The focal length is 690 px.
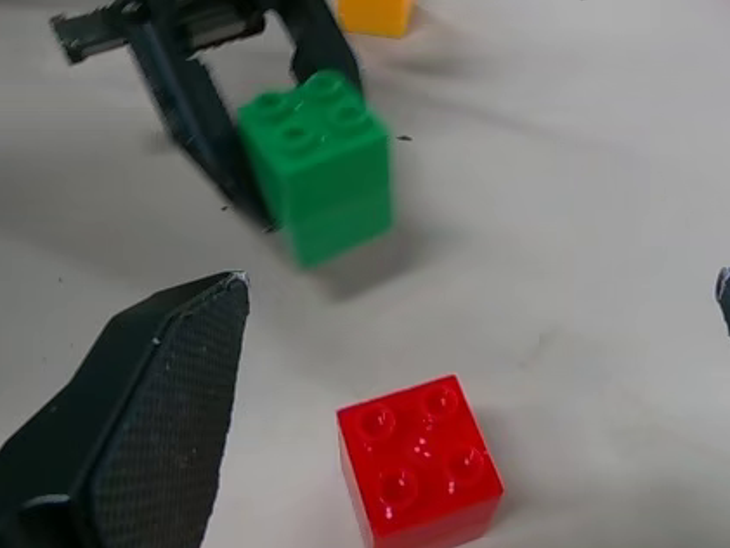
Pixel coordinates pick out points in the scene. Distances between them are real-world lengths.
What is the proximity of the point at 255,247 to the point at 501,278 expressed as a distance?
3.15 inches

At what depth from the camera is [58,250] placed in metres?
0.222

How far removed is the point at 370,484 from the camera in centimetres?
15.1

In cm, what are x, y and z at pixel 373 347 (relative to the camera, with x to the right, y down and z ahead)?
(0.3, 2.1, 20.5)

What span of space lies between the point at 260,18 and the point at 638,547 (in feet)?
0.644

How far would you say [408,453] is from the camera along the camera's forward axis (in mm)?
154

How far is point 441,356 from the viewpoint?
203 millimetres

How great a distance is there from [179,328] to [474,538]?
120mm

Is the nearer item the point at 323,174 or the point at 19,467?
the point at 19,467

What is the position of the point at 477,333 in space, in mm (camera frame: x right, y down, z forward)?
(35, 18, 209)

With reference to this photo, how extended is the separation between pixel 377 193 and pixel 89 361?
125 millimetres

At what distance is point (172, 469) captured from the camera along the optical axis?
7.5cm

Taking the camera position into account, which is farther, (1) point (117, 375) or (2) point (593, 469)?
(2) point (593, 469)

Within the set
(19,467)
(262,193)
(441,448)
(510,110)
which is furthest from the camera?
(510,110)

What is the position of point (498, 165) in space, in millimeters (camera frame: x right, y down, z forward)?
(50, -40, 249)

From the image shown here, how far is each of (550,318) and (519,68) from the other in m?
0.124

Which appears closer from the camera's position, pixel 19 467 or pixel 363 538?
pixel 19 467

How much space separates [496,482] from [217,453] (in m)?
0.081

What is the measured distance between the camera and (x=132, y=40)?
0.653 feet

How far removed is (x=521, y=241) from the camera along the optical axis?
22.9cm

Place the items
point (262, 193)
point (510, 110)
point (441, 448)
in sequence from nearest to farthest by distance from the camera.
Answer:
1. point (441, 448)
2. point (262, 193)
3. point (510, 110)

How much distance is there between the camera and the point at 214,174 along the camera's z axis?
7.69 inches

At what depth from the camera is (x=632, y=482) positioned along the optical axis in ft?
0.593
